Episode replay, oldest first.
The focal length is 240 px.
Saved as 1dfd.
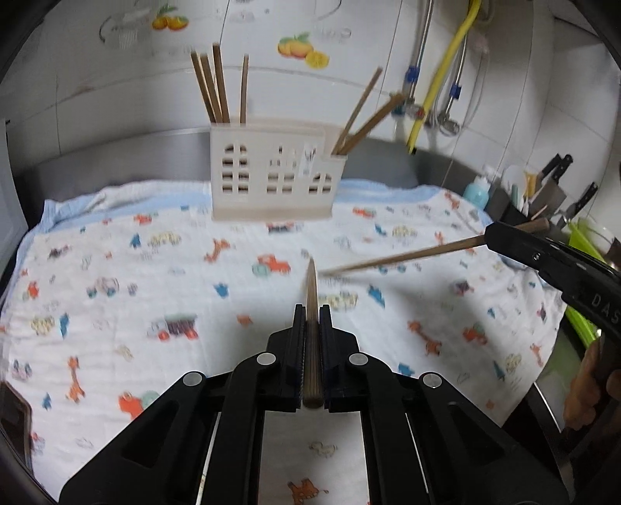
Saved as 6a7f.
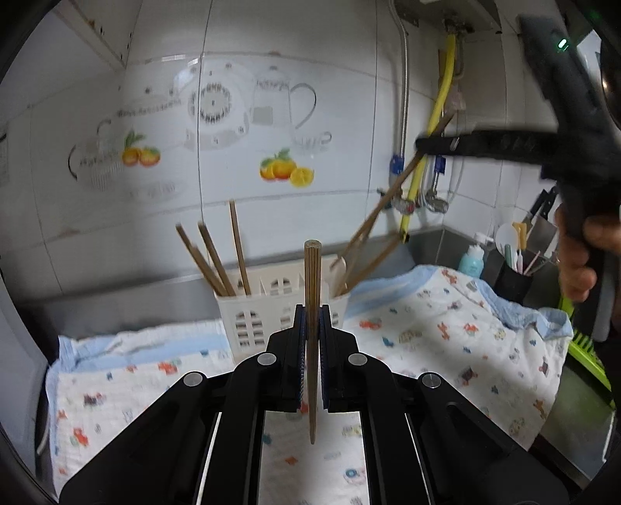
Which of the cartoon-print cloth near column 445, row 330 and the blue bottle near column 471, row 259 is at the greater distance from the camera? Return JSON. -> {"result": "blue bottle"}
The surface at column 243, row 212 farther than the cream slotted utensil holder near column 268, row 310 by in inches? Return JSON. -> {"result_in": 3.4}
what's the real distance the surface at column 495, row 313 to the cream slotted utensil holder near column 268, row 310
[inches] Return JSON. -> {"result_in": 20.9}
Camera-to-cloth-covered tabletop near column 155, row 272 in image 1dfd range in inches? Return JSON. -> {"result_in": 9.3}
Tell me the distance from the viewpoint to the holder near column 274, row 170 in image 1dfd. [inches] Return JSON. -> {"result_in": 11.9}
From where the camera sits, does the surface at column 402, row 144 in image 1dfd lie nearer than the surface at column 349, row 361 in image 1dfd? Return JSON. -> {"result": false}
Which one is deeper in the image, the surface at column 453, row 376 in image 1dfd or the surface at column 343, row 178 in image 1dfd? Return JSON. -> {"result": "surface at column 343, row 178 in image 1dfd"}
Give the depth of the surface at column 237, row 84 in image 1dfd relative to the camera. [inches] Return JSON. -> {"result_in": 12.7}
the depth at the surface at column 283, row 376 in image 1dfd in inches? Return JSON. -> {"result_in": 3.0}
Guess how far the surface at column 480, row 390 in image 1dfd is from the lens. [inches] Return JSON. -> {"result_in": 7.3}
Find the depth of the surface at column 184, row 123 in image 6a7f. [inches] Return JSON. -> {"result_in": 11.1}
